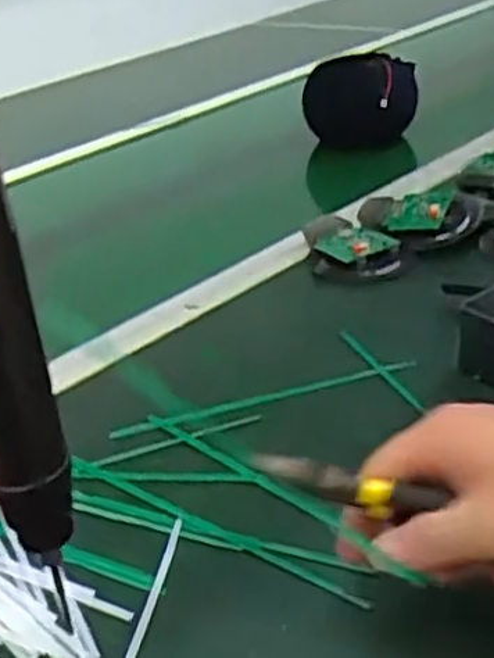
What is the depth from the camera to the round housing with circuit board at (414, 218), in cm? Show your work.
Edge pixels: (359, 222), (484, 203)
True size across the view ≈ 11.3 cm
Size in the image = √((484 - 359)² + (222 - 203)²) = 126 px
Focal length ≈ 840 px
Depth = focal length · true size / size in the image = 840 · 11.3 / 126 = 75.3 cm
